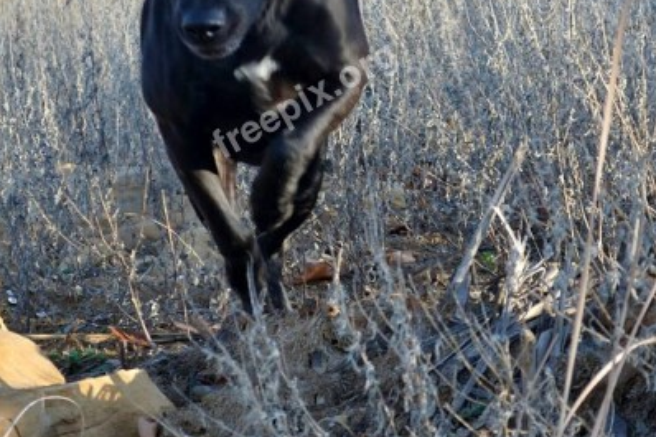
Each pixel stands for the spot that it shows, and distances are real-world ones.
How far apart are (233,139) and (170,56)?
32cm

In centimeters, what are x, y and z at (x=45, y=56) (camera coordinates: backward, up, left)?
(-629, 81, 141)

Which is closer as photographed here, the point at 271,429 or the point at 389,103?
the point at 271,429

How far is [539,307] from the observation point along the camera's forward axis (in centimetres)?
268

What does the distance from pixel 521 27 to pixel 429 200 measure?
0.67 metres

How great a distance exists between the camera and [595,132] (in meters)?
3.07

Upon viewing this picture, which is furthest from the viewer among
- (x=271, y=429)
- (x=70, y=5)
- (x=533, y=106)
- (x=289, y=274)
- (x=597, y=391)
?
(x=70, y=5)

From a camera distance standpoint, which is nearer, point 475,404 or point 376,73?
point 475,404

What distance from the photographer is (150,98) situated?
12.6ft

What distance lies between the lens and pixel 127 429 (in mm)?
3037

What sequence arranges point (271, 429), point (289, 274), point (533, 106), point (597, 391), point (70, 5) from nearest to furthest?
point (271, 429) < point (597, 391) < point (533, 106) < point (289, 274) < point (70, 5)

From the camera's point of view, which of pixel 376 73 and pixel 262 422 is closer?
pixel 262 422

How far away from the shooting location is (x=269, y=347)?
2.37 metres

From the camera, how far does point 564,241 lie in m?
3.06

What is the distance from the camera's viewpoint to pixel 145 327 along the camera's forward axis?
386 centimetres

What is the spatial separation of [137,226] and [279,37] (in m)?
1.59

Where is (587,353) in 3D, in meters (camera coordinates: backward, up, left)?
(-2.69, -0.29, -0.55)

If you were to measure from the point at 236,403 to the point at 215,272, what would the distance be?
1289mm

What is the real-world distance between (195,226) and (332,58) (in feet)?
5.09

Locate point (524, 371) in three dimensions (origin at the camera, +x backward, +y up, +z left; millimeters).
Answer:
(-2276, -273, -352)

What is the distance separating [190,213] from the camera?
5.34 metres

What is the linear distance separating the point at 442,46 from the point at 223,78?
129 cm

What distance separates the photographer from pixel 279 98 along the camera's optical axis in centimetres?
375
